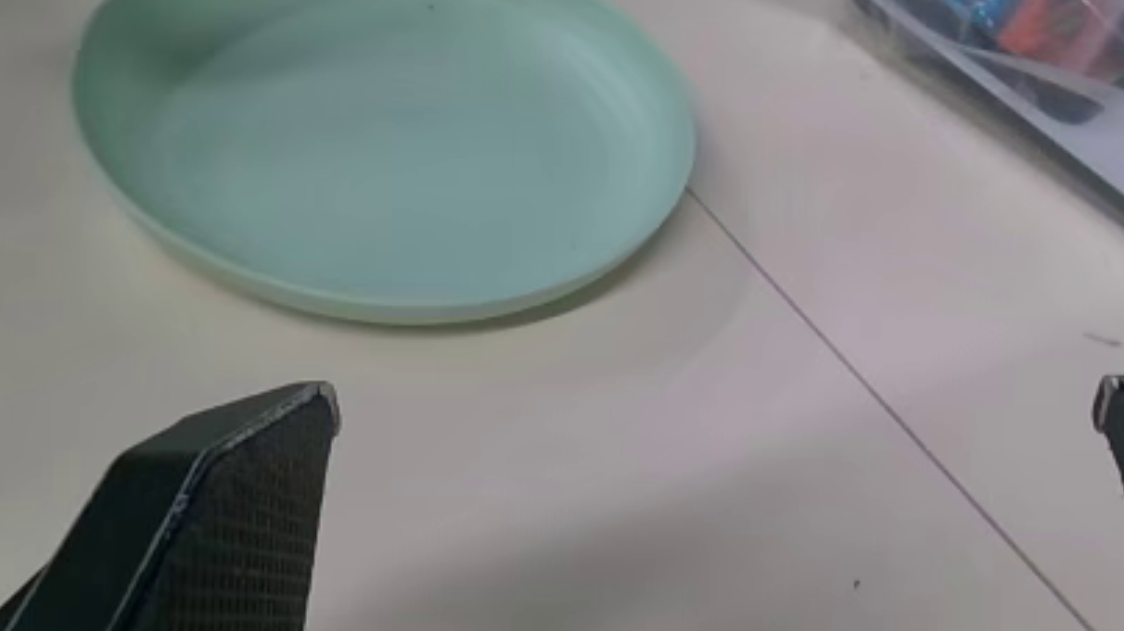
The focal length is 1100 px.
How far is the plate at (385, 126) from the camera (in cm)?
34.4
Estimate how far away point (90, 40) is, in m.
0.344
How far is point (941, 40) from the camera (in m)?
0.428
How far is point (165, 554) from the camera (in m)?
0.067
